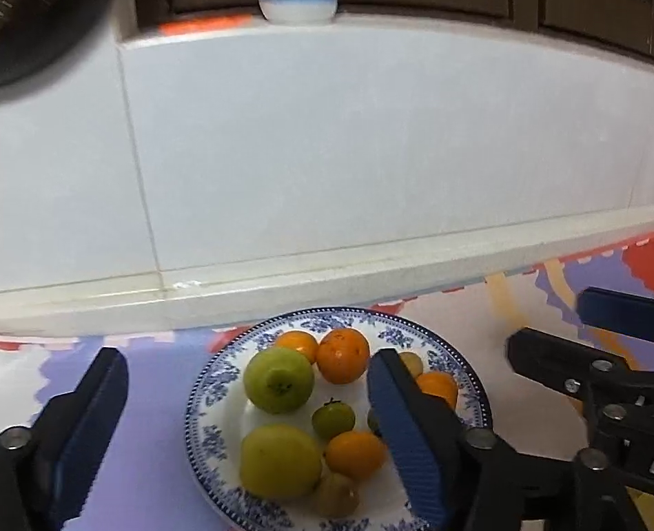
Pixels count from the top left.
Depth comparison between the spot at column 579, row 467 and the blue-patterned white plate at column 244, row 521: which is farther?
the blue-patterned white plate at column 244, row 521

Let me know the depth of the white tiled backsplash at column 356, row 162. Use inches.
12.9 in

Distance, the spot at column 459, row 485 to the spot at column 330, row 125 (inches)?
10.9 in

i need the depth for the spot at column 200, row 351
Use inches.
13.2 in

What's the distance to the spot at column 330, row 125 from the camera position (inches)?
12.0 in

